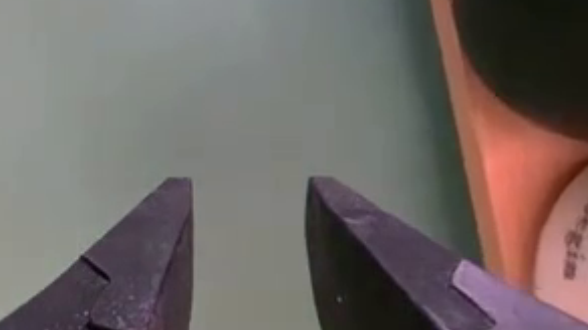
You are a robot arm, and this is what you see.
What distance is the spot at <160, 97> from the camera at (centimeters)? The spot at <160, 97> sits about 26.4 centimeters away.
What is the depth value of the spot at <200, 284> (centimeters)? Around 27.4 centimeters.
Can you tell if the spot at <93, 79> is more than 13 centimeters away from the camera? Yes
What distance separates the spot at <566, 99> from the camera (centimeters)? I'd estimate 21.1 centimeters.
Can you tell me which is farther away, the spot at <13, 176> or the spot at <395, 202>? The more distant is the spot at <395, 202>.
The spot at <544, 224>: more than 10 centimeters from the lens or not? Yes
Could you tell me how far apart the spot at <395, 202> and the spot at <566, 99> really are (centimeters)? 10.9 centimeters
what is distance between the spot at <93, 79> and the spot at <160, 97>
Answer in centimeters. It comes to 2.8 centimeters.
